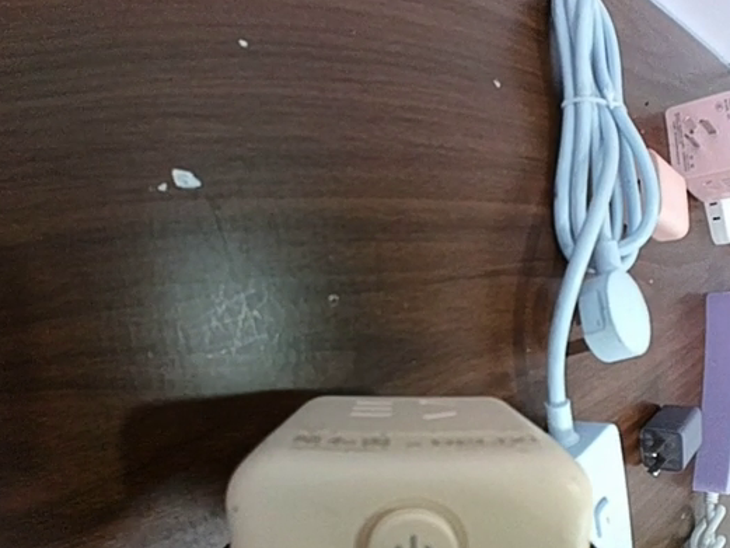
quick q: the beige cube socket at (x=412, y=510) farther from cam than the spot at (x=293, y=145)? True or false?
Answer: False.
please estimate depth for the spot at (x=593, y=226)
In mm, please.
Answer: 168 millimetres.
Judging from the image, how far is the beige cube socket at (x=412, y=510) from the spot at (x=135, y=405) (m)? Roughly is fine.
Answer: 0.08 metres.
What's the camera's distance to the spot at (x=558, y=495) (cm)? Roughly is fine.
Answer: 6 centimetres.
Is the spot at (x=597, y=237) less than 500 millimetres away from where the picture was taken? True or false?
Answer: True.
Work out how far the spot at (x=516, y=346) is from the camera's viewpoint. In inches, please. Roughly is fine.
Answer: 7 inches.
